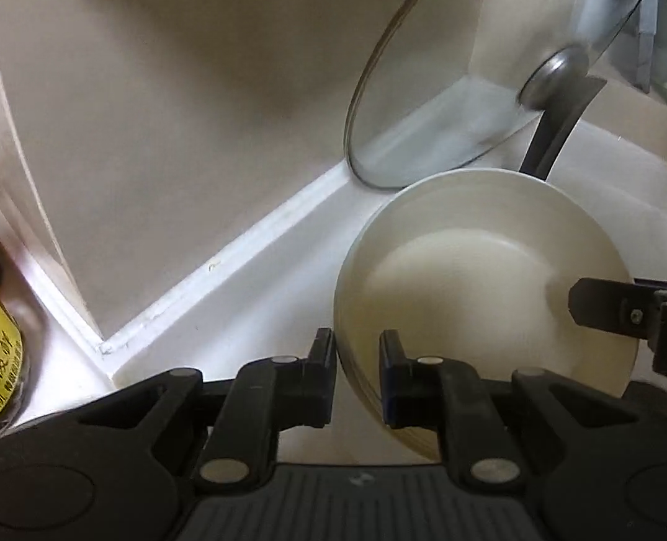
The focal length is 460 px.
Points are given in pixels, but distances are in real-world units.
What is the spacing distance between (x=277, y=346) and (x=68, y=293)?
5.43 inches

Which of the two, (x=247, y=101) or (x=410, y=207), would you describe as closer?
(x=410, y=207)

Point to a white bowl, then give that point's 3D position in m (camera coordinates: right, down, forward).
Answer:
(472,293), at (0.060, 0.011, 0.195)

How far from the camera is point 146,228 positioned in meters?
0.21

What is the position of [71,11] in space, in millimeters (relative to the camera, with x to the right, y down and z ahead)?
(-92, -85, 122)

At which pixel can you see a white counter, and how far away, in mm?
[261, 281], 300 mm

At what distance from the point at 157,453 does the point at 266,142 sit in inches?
8.45

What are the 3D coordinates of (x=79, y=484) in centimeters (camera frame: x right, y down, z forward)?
(-3.7, 3.2, 5.5)

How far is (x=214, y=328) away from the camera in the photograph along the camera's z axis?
0.28m

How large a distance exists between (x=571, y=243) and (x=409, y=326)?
7.8cm

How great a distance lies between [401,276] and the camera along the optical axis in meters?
0.19

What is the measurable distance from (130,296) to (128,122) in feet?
0.31

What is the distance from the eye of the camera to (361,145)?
332mm

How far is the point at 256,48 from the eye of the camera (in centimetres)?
20.7

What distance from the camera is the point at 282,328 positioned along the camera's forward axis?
31.0 centimetres

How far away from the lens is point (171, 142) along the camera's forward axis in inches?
7.77

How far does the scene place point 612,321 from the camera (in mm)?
144

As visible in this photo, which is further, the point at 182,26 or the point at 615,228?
the point at 615,228

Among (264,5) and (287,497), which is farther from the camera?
(264,5)
